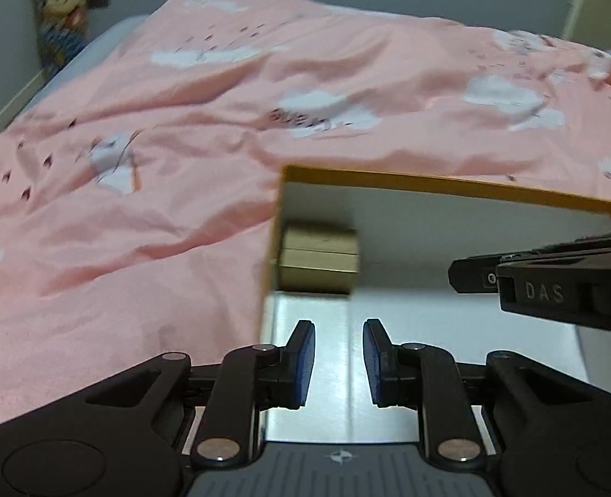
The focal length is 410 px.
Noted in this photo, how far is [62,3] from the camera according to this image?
1402mm

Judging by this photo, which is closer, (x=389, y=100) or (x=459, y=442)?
(x=459, y=442)

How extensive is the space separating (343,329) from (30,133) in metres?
0.415

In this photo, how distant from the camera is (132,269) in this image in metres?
0.290

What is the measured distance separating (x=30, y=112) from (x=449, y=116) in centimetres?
59.2

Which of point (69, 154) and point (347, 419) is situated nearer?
point (347, 419)

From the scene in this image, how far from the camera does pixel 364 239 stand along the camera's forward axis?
356 mm

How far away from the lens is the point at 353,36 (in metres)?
0.606

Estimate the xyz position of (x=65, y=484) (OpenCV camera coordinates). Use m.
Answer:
(-0.038, 0.037, 0.048)

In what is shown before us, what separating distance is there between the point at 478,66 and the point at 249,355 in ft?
2.430

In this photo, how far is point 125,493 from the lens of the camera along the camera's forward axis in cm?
4.9

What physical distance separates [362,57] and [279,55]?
13.2 centimetres

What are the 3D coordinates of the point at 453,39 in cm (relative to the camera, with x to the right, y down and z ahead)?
(28.4, -40.8, 68.7)

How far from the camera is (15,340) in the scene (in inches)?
7.77

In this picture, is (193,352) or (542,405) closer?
(542,405)

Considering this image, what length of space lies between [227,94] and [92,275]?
0.319m

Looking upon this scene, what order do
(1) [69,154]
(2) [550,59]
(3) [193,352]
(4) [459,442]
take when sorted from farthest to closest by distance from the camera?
(2) [550,59] > (1) [69,154] > (3) [193,352] > (4) [459,442]

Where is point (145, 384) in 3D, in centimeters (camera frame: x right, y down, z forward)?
(-3.7, 3.1, 8.5)

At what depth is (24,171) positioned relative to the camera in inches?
14.72

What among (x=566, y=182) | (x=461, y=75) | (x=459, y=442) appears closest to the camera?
(x=459, y=442)

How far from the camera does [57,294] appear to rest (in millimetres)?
266

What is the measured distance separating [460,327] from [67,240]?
35.9cm

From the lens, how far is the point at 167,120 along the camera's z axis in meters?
0.436
